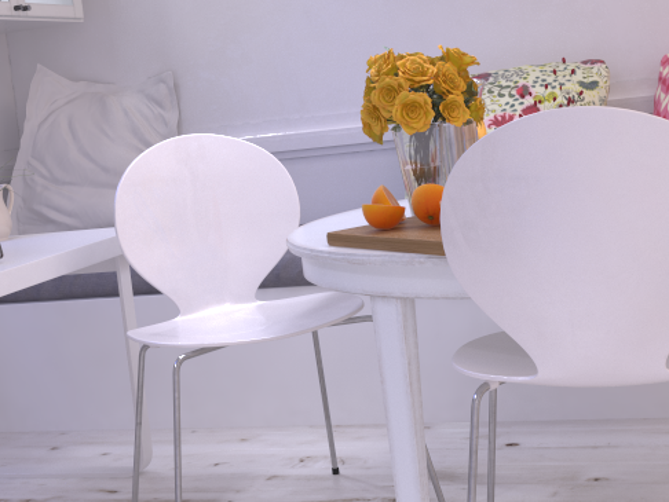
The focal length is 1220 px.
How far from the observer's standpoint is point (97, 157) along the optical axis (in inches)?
160

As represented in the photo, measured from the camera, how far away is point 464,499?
2678 millimetres

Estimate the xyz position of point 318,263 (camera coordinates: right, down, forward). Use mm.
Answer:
(-29, 22, 2229)

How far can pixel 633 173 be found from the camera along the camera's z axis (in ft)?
5.62

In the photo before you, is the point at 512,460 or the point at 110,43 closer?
the point at 512,460

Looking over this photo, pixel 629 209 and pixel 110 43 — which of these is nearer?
pixel 629 209

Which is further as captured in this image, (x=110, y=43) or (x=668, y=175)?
(x=110, y=43)

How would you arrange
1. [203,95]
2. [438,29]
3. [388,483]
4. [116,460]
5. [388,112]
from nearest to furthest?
1. [388,112]
2. [388,483]
3. [116,460]
4. [438,29]
5. [203,95]

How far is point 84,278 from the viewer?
139 inches

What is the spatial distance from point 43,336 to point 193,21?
3.95 ft

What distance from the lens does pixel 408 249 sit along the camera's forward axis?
78.2 inches

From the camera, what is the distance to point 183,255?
2.75 meters

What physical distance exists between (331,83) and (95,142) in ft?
2.70

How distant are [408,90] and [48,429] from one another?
1.92 m

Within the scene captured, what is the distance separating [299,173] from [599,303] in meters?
2.39

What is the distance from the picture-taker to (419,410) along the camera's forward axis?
2085 mm

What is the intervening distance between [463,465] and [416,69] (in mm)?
1076

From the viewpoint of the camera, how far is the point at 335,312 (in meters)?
2.57

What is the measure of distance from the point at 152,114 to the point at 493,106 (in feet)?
4.20

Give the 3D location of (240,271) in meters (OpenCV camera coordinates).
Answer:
(-0.22, 0.05, 2.80)

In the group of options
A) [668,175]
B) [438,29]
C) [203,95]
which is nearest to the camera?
[668,175]

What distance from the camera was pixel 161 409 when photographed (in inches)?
139

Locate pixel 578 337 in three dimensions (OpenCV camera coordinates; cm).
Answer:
(35, 12, 179)
